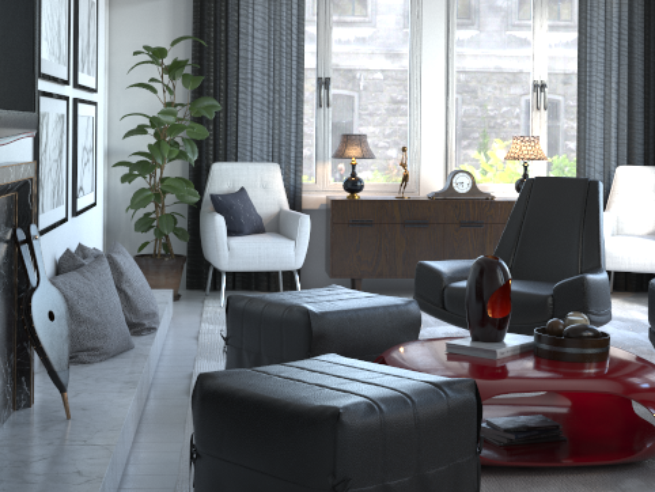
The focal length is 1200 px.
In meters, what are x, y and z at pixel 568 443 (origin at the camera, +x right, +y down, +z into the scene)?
(0.78, 0.64, 4.01)

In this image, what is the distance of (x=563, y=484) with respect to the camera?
3579 millimetres

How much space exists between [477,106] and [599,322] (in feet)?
10.1

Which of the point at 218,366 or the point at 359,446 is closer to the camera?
the point at 359,446

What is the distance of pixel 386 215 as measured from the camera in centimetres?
736

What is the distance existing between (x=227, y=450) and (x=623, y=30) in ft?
17.9

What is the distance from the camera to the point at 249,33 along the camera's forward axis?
24.8 feet

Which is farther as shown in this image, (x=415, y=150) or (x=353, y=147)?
(x=415, y=150)

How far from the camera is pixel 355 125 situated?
7807mm

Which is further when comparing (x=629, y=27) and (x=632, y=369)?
(x=629, y=27)

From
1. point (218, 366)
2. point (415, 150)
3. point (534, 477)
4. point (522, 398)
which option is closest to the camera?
point (534, 477)

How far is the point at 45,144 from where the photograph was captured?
14.3 ft

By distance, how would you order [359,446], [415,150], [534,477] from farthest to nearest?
1. [415,150]
2. [534,477]
3. [359,446]

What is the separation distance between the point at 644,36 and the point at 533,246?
8.93 feet

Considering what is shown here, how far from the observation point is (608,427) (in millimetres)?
4189

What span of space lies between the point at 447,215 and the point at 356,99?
40.1 inches

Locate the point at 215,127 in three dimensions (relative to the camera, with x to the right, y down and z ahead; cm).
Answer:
(-71, -76, 760)

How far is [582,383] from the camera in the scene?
365 cm

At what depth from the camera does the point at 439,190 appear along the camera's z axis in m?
7.56

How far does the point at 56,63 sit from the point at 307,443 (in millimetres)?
2271

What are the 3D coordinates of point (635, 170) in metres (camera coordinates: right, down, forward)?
(1.95, -0.48, 7.67)

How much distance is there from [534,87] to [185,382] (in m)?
3.84

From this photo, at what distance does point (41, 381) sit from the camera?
4.19 m
